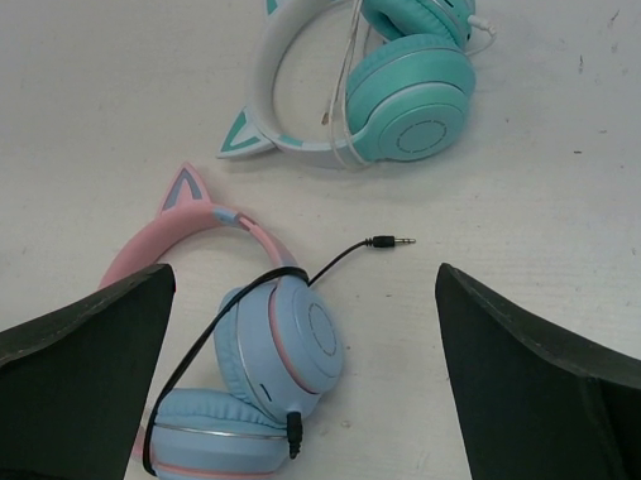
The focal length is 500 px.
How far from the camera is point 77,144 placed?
47.0 cm

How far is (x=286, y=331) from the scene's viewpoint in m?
0.276

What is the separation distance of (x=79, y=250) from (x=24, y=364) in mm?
390

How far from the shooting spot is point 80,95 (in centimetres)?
48.9

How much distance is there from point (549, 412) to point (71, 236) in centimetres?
44.4

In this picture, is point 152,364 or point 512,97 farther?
point 512,97

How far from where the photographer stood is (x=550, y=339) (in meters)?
0.091

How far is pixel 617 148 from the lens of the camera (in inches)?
12.64

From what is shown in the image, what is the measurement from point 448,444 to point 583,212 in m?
0.169

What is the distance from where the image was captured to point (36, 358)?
0.081 meters

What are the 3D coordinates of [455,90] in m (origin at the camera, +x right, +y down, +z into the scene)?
(0.083, -0.092, 0.301)

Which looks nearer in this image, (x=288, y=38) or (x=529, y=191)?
(x=529, y=191)

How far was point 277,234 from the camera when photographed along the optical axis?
378 mm

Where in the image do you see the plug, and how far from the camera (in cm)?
[393,239], 34.6 cm

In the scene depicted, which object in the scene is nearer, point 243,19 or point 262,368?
point 262,368

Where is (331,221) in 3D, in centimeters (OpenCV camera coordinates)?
(0.8, -1.4, 36.8)

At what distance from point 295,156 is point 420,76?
0.110 metres

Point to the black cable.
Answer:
(263, 279)

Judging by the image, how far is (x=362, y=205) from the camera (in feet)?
1.195
